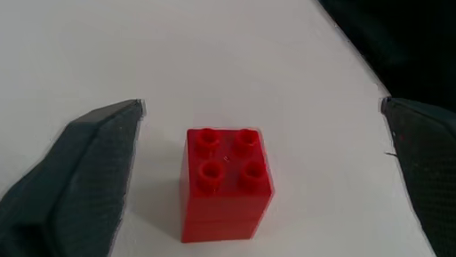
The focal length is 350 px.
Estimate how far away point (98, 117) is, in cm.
7.9
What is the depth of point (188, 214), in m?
0.133
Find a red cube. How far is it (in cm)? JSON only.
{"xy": [227, 188], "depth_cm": 13.1}
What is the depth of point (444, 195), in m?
0.073
